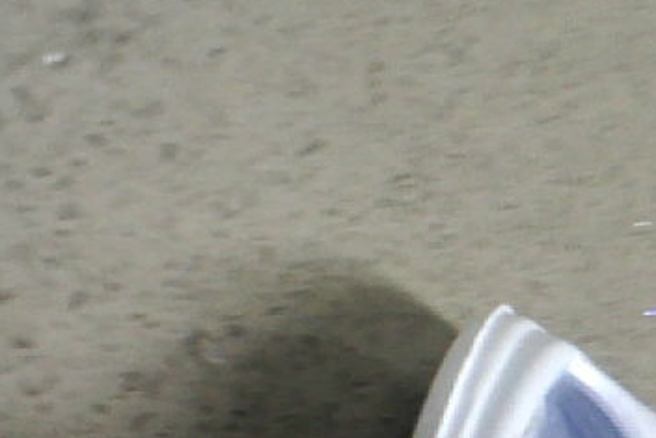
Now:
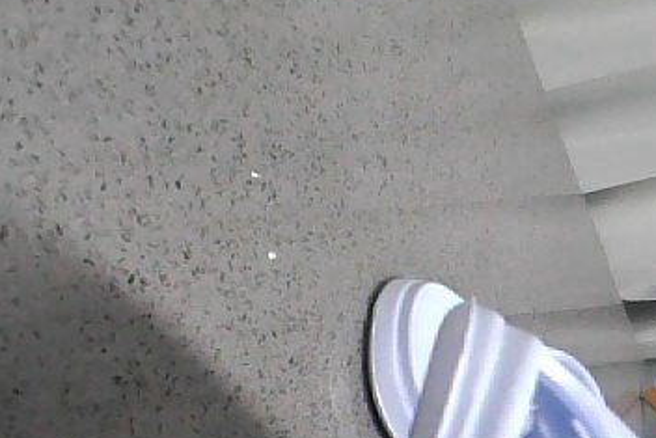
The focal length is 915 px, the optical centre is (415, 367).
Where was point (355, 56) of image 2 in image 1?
out of view
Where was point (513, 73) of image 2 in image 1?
out of view
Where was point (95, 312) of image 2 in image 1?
hidden
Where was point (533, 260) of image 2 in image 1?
out of view
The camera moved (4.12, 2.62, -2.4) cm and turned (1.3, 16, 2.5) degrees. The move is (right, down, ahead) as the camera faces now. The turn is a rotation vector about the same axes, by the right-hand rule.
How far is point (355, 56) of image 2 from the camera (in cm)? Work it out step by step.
Same point in image 1: out of view, so can't triangulate
Depth ~ 38.8 cm
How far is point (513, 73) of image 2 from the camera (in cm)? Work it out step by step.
Same point in image 1: out of view, so can't triangulate
Depth ~ 61.0 cm
